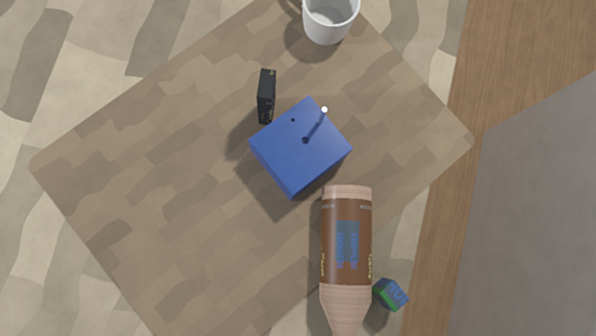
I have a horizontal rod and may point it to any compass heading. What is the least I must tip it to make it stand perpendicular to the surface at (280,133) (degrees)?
90°.
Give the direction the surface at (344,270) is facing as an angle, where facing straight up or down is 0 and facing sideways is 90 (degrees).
14°.
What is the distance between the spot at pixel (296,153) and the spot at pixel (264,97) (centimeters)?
7.7 centimetres.
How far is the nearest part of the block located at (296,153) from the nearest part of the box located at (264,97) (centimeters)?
0.8 centimetres.
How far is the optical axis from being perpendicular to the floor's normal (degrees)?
78°.
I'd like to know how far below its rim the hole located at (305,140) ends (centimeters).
0.6 centimetres.
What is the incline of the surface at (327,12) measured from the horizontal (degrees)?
0°.
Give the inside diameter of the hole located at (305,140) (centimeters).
0.9 centimetres.
